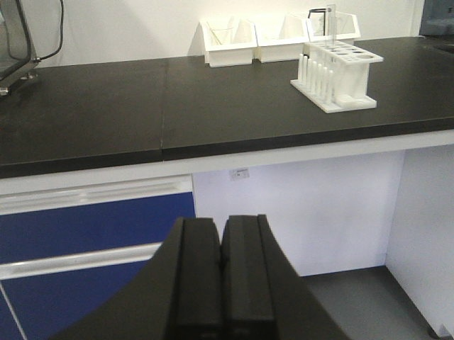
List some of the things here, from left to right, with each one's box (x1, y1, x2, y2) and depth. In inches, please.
1. blue drawer cabinet: [0, 193, 194, 264], 26.1 in
2. blue drawer cabinet: [0, 262, 145, 340], 28.8 in
3. white plastic bin: [200, 16, 257, 67], 48.9 in
4. white power outlet: [229, 168, 250, 181], 42.1 in
5. white plastic bin: [248, 14, 309, 62], 49.6 in
6. white test tube rack: [291, 40, 383, 113], 27.4 in
7. white plastic bin: [292, 11, 360, 45], 44.0 in
8. gray metal equipment: [420, 0, 454, 36], 50.2 in

